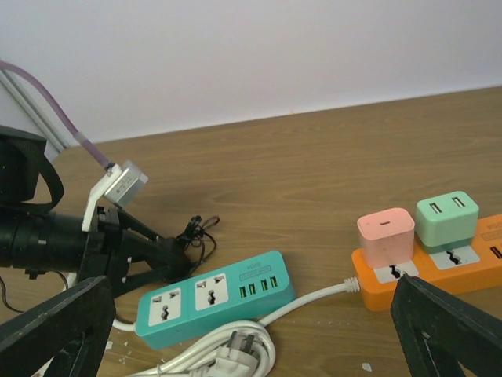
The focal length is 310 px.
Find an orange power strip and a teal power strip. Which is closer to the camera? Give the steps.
Orange power strip: pixel (457, 271), depth ≈ 24.8 cm
Teal power strip: pixel (246, 290), depth ≈ 29.4 cm
Compare the depths: 24.8 < 29.4
Closer: orange power strip
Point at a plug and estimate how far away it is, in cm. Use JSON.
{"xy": [445, 217], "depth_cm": 23.8}
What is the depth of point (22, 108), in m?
0.773
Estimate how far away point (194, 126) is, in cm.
71.0
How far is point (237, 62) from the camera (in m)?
0.579
